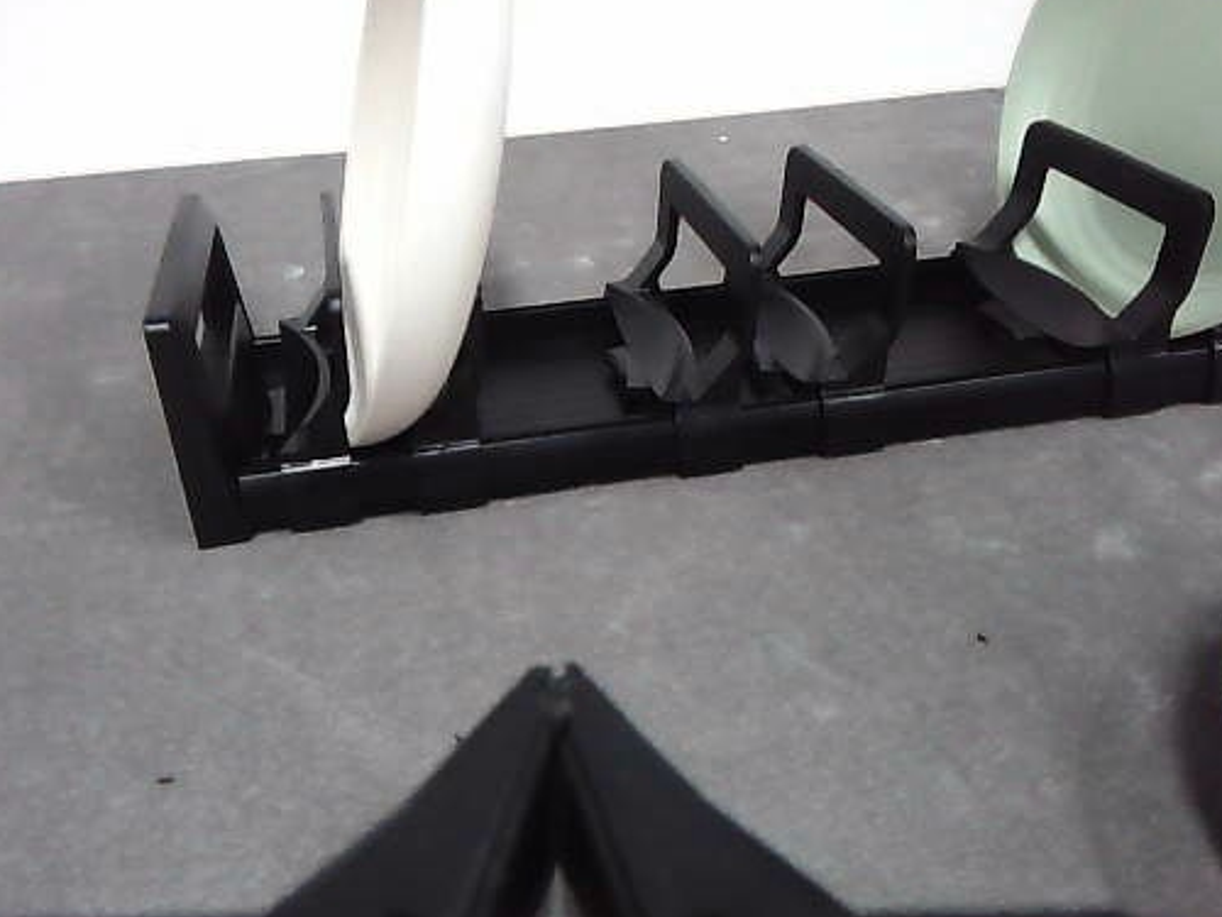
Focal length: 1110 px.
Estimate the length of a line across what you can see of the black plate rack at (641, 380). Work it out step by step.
True span ≈ 34.1 cm
Edge pixels: (158, 377), (1208, 230)
Apparent span = √((1208 − 158)² + (377 − 230)²) = 1060 px
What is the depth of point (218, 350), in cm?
36.0
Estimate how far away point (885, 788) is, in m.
0.264
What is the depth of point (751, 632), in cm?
31.2
